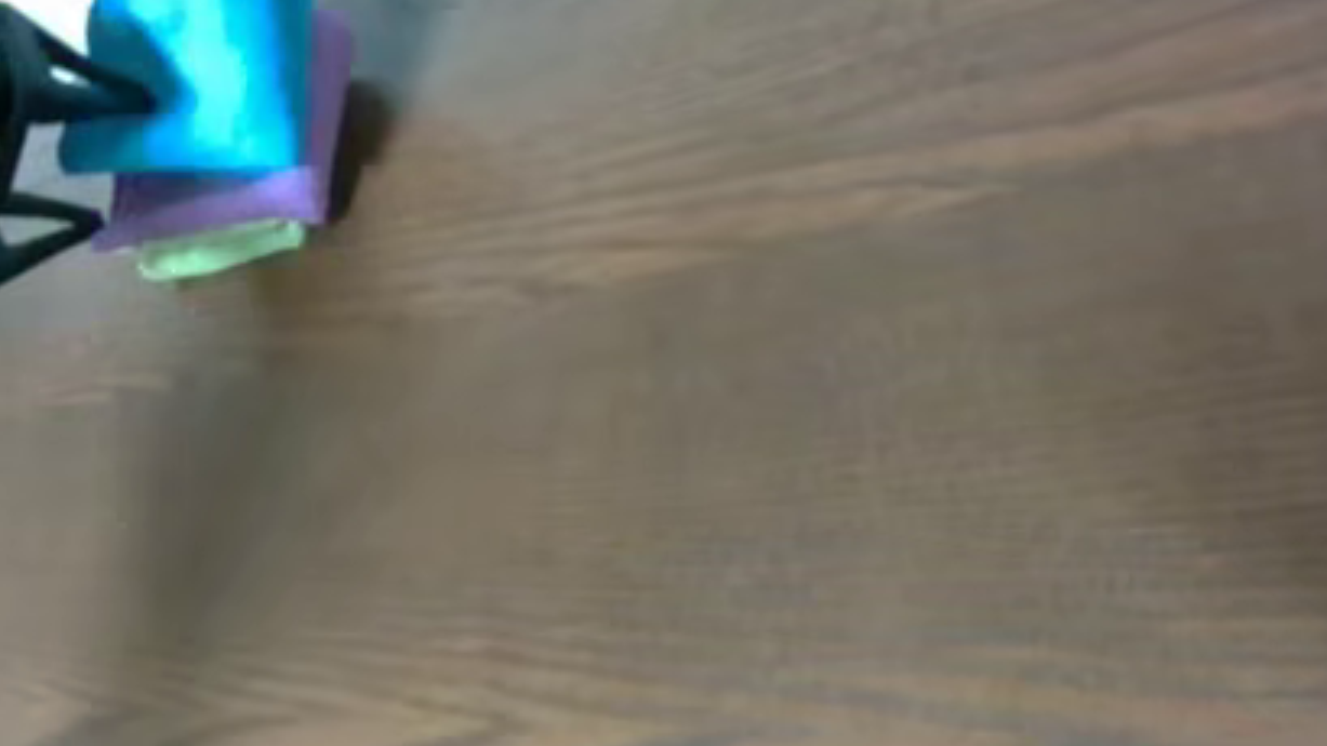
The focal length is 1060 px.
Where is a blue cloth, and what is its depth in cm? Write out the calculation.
Pixel: (202, 8)
Edge pixels: (88, 41), (305, 55)
Size in the image = sqrt((305 - 88)^2 + (55 - 41)^2) = 217 px
Real size: about 11.0 cm
Depth = focal length * real size / size in the image = 1060 * 11.0 / 217 = 53.7 cm
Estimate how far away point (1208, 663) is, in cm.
25.6
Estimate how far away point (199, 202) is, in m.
0.548
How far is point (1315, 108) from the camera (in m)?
0.294
